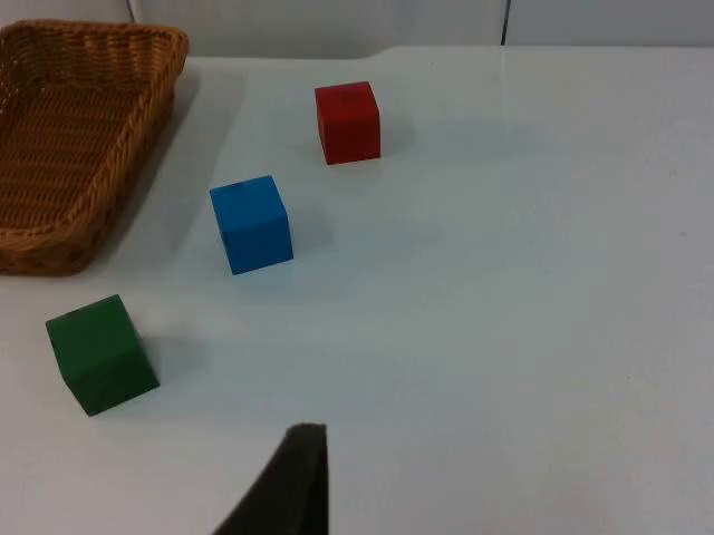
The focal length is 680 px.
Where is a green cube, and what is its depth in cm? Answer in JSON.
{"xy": [102, 354], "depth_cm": 42.6}
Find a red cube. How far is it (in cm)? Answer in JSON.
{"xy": [348, 124], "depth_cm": 57.9}
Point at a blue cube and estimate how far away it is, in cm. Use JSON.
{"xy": [251, 223], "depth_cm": 49.7}
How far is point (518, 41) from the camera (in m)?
0.721
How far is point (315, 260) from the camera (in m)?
0.536
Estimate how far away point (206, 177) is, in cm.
60.4
